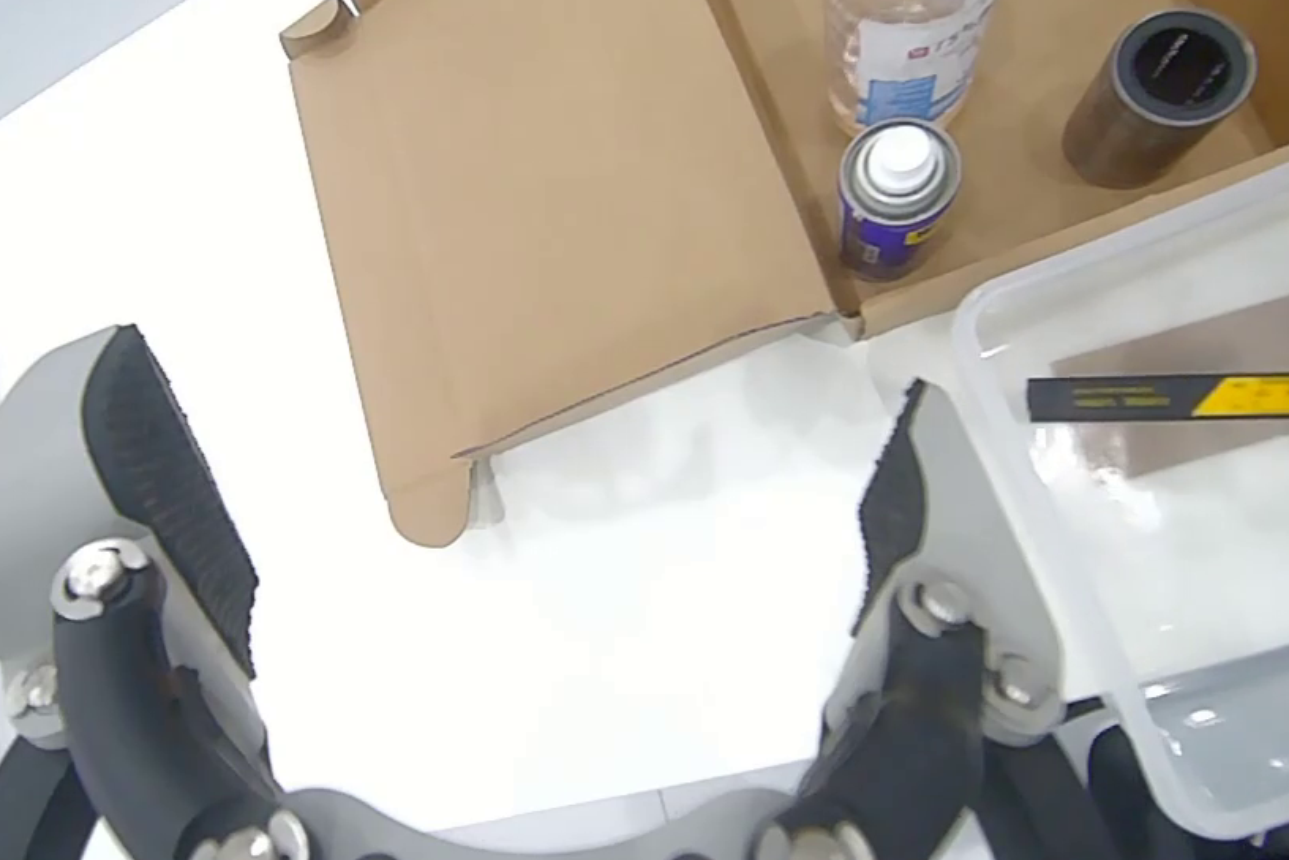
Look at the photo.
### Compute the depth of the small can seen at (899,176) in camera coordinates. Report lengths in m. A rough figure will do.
Approximately 0.28 m.

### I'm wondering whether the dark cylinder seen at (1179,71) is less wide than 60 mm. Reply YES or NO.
YES.

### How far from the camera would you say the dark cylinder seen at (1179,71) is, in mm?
Approximately 296 mm.

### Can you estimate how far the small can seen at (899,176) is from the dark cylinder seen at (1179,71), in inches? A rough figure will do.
Approximately 5 in.

